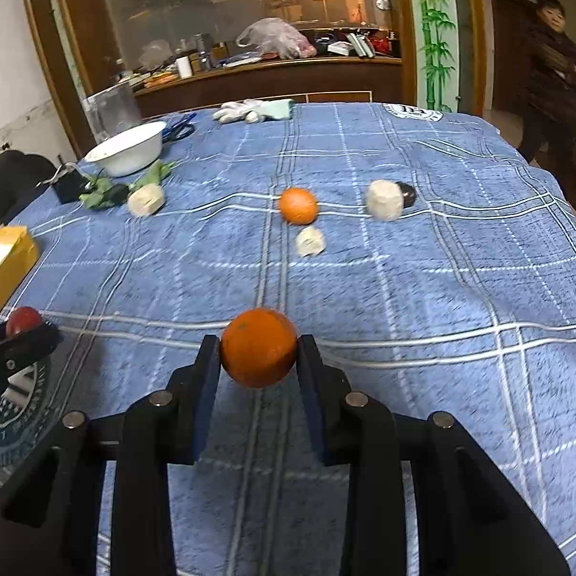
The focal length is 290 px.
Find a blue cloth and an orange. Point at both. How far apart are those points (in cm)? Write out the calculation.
Blue cloth: at (478, 307), depth: about 15.3 cm
Orange: at (258, 346), depth: about 10.8 cm
Offset in the image plane: about 14.6 cm
Depth offset = 15.3 - 10.8 = 4.5 cm
Distance = sqrt(offset in the image plane^2 + depth offset^2) = sqrt(14.6^2 + 4.5^2) = 15.3 cm
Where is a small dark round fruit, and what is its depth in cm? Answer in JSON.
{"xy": [25, 318], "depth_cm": 13.1}
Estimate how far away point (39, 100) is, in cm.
107.8
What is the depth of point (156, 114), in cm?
92.0
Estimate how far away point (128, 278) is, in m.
0.248
